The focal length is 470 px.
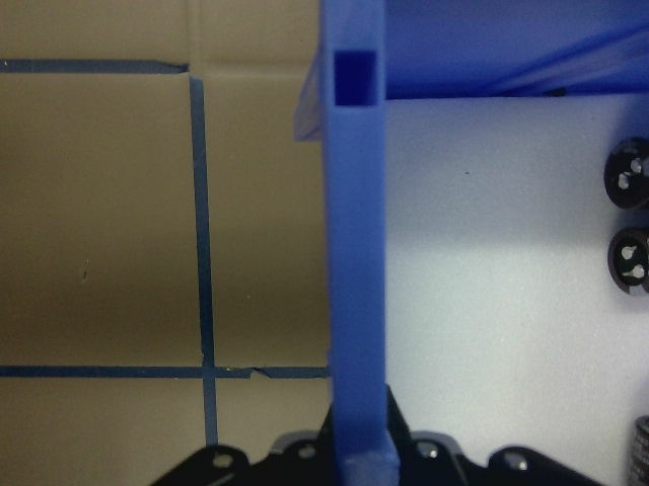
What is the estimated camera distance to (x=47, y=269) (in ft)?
1.22

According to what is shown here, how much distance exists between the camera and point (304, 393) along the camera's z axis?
1.275 ft

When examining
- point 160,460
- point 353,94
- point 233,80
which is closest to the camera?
point 353,94

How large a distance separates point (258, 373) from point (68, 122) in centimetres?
24.5

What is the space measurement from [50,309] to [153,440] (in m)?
0.14

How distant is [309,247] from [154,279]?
0.13 metres

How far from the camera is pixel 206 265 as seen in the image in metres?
0.37

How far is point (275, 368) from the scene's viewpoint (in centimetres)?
38.6

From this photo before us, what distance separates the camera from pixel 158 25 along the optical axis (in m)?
0.34

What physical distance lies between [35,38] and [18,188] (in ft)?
0.37

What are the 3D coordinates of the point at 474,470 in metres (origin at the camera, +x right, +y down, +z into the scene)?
(0.034, 0.053, 0.109)

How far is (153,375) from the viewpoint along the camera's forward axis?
1.268 ft

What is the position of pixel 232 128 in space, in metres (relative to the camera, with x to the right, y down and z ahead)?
(-0.073, -0.087, 0.356)

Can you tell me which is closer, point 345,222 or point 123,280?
point 345,222

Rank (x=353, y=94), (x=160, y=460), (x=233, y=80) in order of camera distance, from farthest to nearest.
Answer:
1. (x=160, y=460)
2. (x=233, y=80)
3. (x=353, y=94)

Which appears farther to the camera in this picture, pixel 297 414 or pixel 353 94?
pixel 297 414

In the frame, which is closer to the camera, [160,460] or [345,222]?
[345,222]

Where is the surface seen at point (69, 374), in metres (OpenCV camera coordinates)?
(-0.214, 0.109, 0.386)

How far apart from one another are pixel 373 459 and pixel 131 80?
33.7cm

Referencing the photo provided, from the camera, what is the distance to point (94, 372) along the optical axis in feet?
1.26

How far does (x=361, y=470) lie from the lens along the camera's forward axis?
10.5cm

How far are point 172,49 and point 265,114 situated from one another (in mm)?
83

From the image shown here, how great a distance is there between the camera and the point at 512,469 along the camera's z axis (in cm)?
10.6
